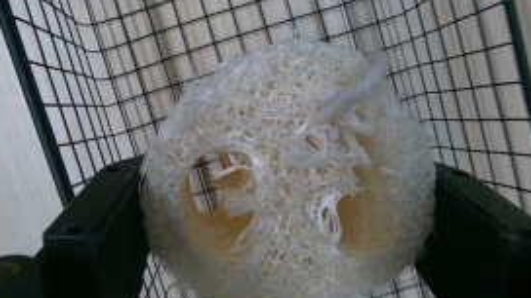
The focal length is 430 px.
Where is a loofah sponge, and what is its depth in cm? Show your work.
Location: (282, 244)
Edges: (156, 254), (410, 121)
Size in the image = sqrt((410 - 156)^2 + (254 - 121)^2) = 287 px
True size: about 5.8 cm
Distance from the camera = focal length * true size / size in the image = 430 * 5.8 / 287 = 8.7 cm
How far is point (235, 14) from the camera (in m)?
0.200
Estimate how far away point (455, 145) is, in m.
0.210
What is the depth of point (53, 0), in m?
0.197
